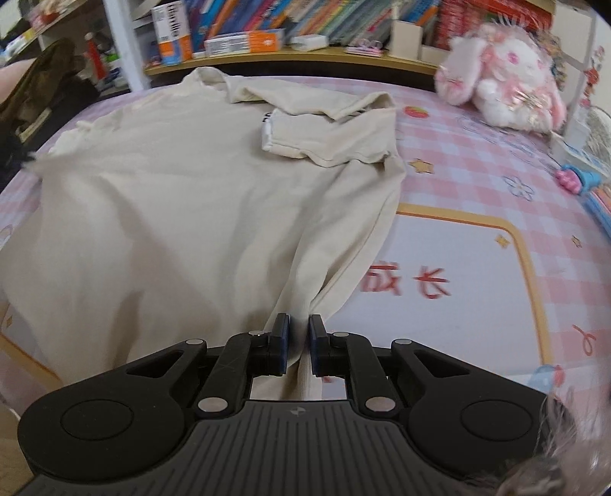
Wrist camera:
1. Depth-wise, which is further back, point <354, 454> or point <92, 311>?
a. point <92, 311>
b. point <354, 454>
a.
2. Depth estimate for point <368, 191>, please.
a. 361 mm
b. 231 mm
b.
3. point <93, 241> further from lens than point <336, 226>
a. No
b. Yes
b.
4. Point <388, 65> and point <453, 61>: which one is nearer to the camera?
a. point <453, 61>
b. point <388, 65>
a.
